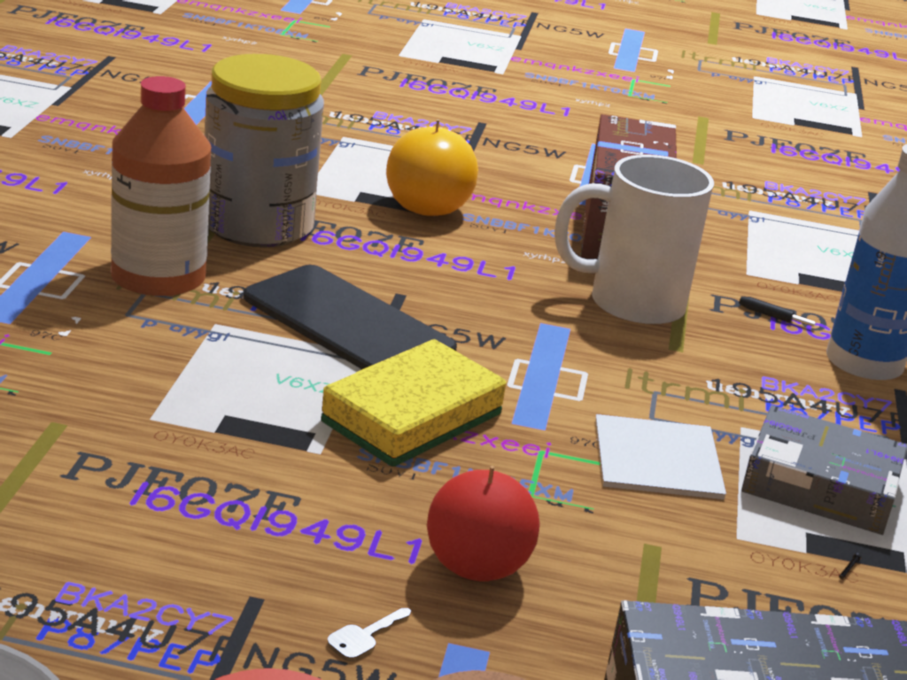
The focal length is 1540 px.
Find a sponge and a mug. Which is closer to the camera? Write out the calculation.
Sponge: at (412, 402), depth ≈ 95.3 cm
Mug: at (644, 236), depth ≈ 110.3 cm
Comparison: 95.3 < 110.3
Closer: sponge
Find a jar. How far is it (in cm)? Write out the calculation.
Position in the image: (263, 149)
Edges: (258, 246), (266, 54)
Span in pixels = √((266 − 258)² + (246 − 54)²) = 192 px
True span ≈ 14.5 cm
Distance from the camera = focal length × true span / span in pixels = 1540 × 14.5 / 192 = 116.3 cm
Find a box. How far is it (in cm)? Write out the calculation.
Position in the image: (825, 469)
Edges: (753, 447), (896, 490)
Span in pixels = √((896 − 753)² + (490 − 447)²) = 149 px
True span ≈ 8.8 cm
Distance from the camera = focal length × true span / span in pixels = 1540 × 8.8 / 149 = 91.0 cm
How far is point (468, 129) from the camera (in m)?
1.425
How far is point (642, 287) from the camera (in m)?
1.122
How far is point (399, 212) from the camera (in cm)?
125.2
